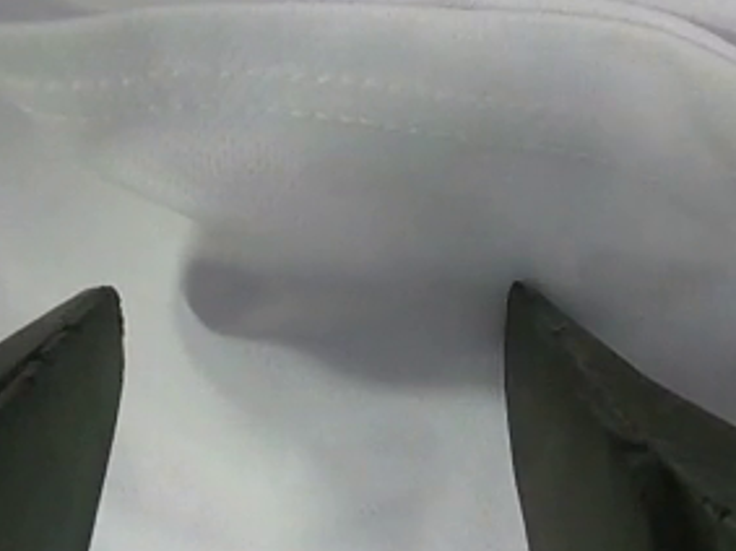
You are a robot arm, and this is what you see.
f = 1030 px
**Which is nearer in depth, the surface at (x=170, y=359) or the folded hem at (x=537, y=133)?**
The folded hem at (x=537, y=133).

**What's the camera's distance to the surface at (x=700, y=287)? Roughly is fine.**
5 in.

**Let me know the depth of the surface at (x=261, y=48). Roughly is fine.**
5 in.

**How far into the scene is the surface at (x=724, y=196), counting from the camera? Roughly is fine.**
5 in.

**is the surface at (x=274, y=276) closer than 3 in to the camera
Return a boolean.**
False

